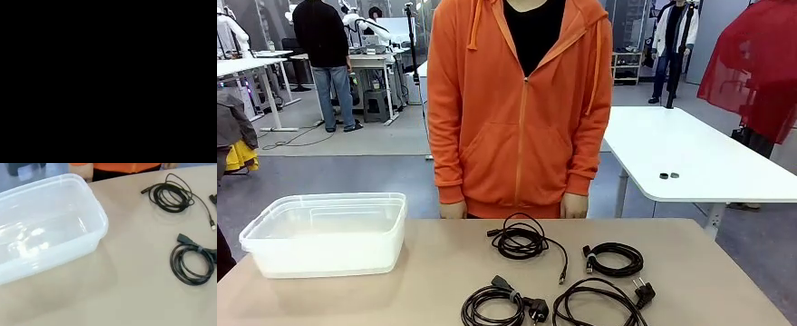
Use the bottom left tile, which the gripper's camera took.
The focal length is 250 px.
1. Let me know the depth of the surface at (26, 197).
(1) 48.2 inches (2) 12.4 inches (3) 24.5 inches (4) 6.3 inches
3
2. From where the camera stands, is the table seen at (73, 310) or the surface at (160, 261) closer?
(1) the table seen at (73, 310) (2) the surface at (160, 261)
1
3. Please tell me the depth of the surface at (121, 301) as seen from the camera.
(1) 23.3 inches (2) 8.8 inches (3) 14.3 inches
1
